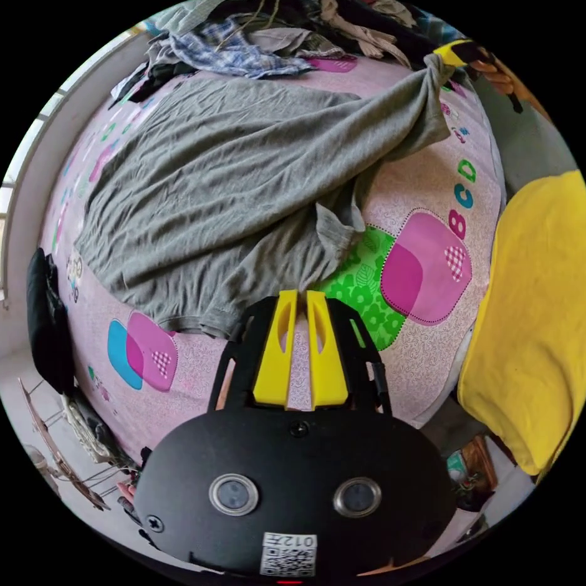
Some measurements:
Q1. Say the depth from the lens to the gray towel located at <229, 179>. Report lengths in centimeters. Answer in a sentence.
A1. Measured from the camera, the gray towel located at <229, 179> is 23.8 centimeters away.

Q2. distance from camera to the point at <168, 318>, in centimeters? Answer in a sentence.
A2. The z-distance from the camera to the point at <168, 318> is 26.5 centimeters.

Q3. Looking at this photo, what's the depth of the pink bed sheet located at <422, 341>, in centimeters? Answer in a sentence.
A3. In camera coordinates, the pink bed sheet located at <422, 341> has a depth of 22.4 centimeters.

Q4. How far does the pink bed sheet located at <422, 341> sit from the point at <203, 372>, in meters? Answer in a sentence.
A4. The distance of the point at <203, 372> from the pink bed sheet located at <422, 341> is about 0.376 meters.

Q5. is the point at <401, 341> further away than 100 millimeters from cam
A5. Yes

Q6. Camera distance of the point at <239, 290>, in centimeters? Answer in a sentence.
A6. The camera is separated from the point at <239, 290> by 24.4 centimeters.

